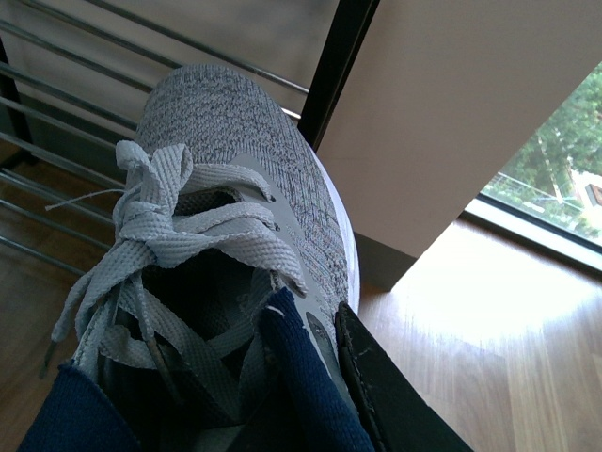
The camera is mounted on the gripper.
**Question:** Where along the depth axis is point (433, 31), counting from the camera in millimetres?
**Answer:** approx. 377 mm

**Question:** Depth of point (555, 319) from the viewer in millimetres?
**Answer:** approx. 866 mm

**Question:** Need depth of point (562, 296) from the camera. Give it in millimetres.
**Answer:** approx. 932 mm

**Question:** Give me the depth of point (244, 198). Give it in millimetres.
**Answer:** approx. 106 mm

**Question:** What's the range from the camera to point (579, 347) in millimetres?
**Answer:** approx. 833 mm

**Question:** How far do you reckon point (562, 296) is from point (555, 319) in millimetres?
**Answer:** approx. 102 mm

**Question:** Depth to point (194, 349), please. Give it in millimetres.
**Answer:** approx. 91 mm

**Question:** What distance is point (182, 327) from the camera at in millimetres?
**Answer:** approx. 92 mm

